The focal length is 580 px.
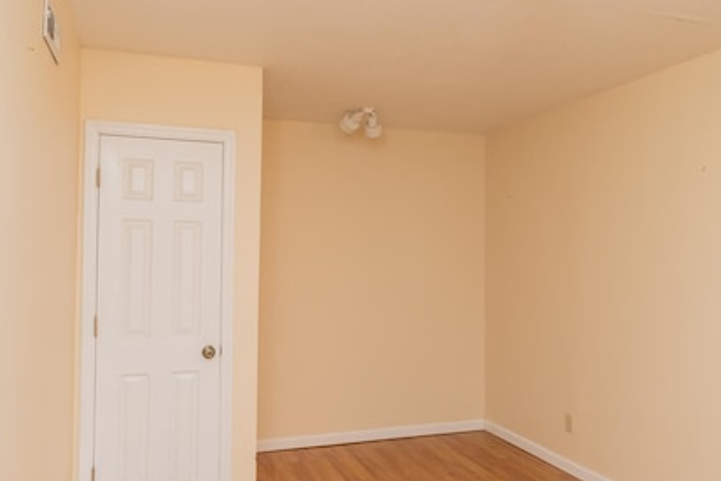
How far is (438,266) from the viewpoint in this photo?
16.3 ft

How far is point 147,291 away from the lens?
10.3 ft

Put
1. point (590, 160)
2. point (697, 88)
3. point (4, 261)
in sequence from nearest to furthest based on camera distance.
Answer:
point (4, 261) → point (697, 88) → point (590, 160)

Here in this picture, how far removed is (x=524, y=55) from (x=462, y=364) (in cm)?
281

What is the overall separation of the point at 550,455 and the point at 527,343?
803mm

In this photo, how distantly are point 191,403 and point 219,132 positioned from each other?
148 centimetres

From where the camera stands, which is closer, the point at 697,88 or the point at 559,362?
the point at 697,88

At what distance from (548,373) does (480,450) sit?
0.81 m

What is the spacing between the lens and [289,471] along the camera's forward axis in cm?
401

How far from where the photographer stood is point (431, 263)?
195 inches

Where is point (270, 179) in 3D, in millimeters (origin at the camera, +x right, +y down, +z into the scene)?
(-694, -475, 4510)

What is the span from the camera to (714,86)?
2953 millimetres

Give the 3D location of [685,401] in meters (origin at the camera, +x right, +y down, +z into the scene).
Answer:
(1.74, 0.86, 3.13)

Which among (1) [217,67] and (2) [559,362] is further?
(2) [559,362]

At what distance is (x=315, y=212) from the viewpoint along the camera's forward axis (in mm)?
4619

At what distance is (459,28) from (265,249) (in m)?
2.38

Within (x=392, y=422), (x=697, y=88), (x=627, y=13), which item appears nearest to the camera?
(x=627, y=13)

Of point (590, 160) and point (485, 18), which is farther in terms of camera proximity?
point (590, 160)

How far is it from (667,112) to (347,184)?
236 cm

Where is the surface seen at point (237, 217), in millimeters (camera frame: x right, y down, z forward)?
(-683, -128, 3245)

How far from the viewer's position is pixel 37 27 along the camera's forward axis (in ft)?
6.21

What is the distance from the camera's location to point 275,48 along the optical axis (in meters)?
2.99

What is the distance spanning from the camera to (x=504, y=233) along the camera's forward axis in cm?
479
